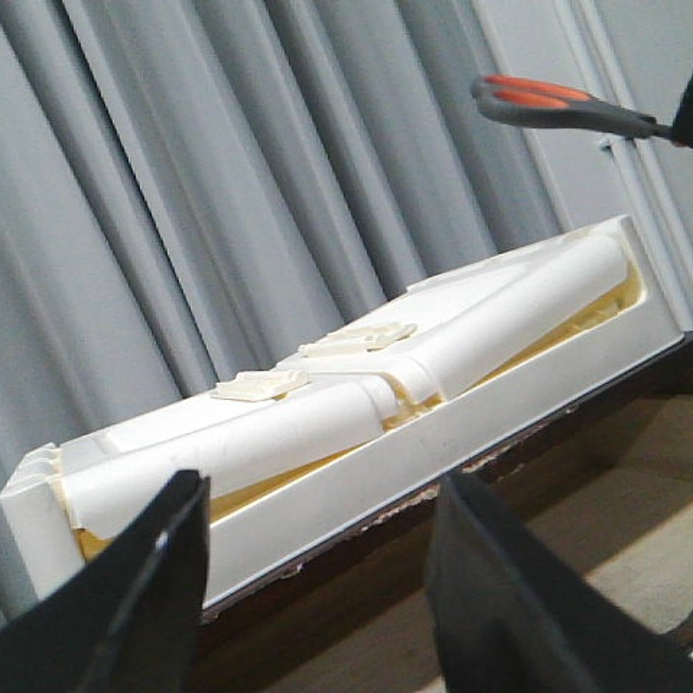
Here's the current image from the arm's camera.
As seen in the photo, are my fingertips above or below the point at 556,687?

above

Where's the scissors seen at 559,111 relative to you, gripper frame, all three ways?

132 millimetres to the right, 41 millimetres up, 298 millimetres forward

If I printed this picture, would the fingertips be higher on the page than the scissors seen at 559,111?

no

